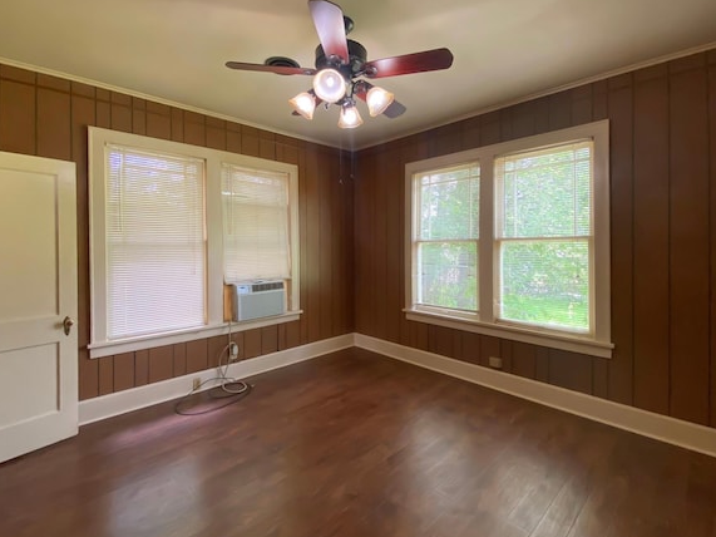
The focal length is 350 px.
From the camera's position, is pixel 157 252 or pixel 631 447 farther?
pixel 157 252

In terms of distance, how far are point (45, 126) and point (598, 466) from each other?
177 inches

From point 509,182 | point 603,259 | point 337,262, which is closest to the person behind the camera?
point 603,259

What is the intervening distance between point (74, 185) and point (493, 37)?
10.1 ft

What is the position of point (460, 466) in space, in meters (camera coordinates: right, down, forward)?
(0.65, 1.26, 2.21)

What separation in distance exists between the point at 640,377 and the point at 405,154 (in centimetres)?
306

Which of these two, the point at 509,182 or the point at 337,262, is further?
the point at 337,262

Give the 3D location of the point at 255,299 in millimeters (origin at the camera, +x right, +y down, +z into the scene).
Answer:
(-1084, 329, 3690)

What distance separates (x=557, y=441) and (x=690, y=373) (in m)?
1.01

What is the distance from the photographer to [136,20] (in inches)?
81.3

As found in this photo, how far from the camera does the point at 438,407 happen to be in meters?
3.03

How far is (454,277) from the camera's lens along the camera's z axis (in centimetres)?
376

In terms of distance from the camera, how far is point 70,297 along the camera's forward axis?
2568 mm

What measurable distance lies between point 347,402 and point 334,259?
79.6 inches

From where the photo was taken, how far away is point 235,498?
6.30 ft

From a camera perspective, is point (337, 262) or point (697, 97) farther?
point (337, 262)

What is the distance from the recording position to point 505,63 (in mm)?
2572

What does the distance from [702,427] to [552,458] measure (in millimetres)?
1071

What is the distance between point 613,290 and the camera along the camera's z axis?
107 inches

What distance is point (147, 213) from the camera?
307 centimetres

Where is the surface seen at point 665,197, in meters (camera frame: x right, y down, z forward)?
(2.17, -0.50, 2.49)

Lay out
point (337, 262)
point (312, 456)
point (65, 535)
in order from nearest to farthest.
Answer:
1. point (65, 535)
2. point (312, 456)
3. point (337, 262)

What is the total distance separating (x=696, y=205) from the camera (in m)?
2.39
